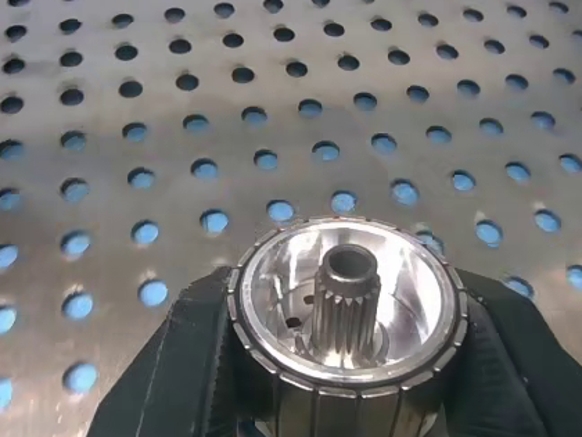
Under 9 inches from the camera, the spot at [183, 194]? Reply YES or NO.
=> YES
Under 1 inch from the camera, the metal roller seen at [338, 290]? Reply YES or NO.
=> NO
Under 3.3 inches from the camera, the spot at [99, 287]? Reply YES or NO.
=> NO
Under 10 inches from the camera, the steel tray seen at [40, 56]? Reply YES or NO.
=> YES
Under 2 inches from the camera, the spot at [462, 404]? Reply YES or NO.
=> NO
